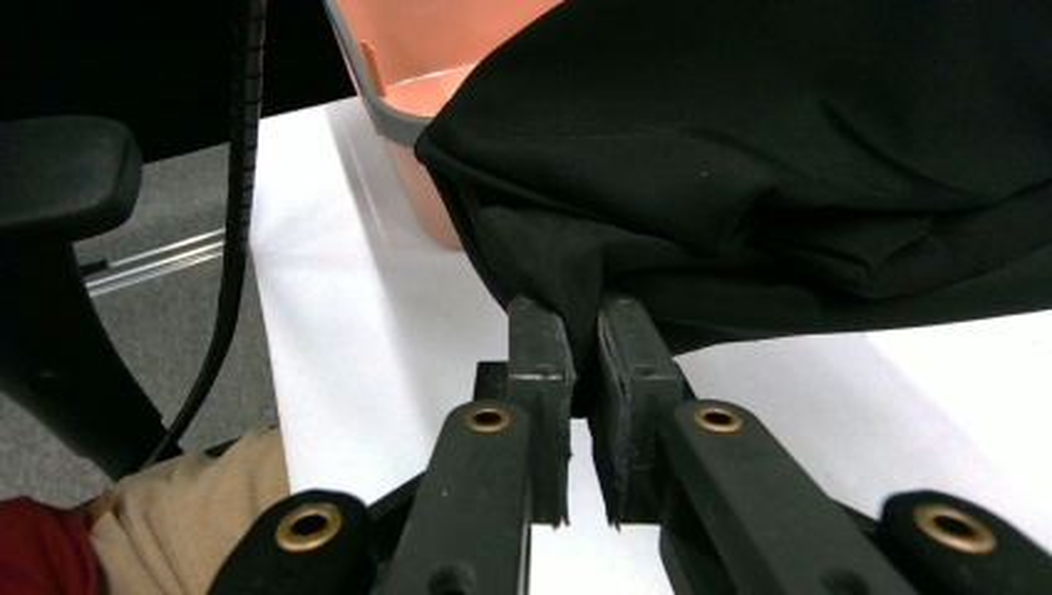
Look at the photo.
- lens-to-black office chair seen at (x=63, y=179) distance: 26 centimetres
